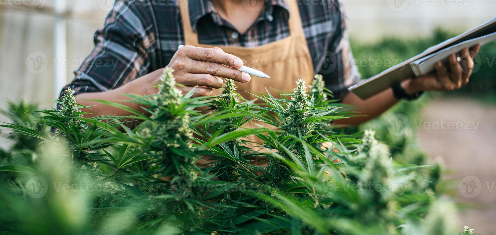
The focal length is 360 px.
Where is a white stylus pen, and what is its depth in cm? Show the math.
Location: (248, 70)
Endpoints: (179, 45), (270, 77)
Size in pixels = √((270 - 179)² + (77 - 45)²) = 96 px
True size ≈ 16.3 cm
Distance from the camera = focal length · true size / size in pixels = 360 · 16.3 / 96 = 61.1 cm
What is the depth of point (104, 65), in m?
0.875
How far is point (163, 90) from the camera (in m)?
0.377
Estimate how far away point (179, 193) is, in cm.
38.7
